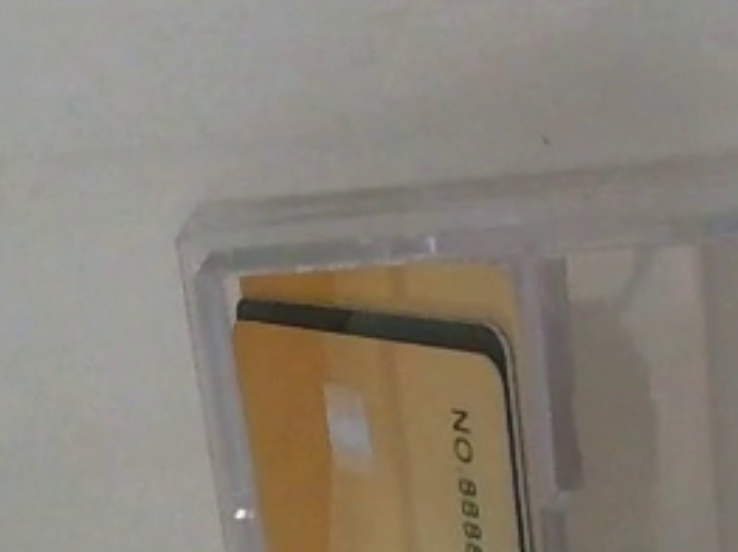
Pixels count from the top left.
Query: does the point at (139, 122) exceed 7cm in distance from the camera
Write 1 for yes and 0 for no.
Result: 1
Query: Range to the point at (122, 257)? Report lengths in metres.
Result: 0.16m
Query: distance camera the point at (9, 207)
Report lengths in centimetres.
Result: 16cm
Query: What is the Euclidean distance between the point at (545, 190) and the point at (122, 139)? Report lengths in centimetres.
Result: 6cm
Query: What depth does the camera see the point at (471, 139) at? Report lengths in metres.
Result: 0.14m
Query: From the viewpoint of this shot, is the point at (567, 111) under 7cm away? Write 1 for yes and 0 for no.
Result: 0
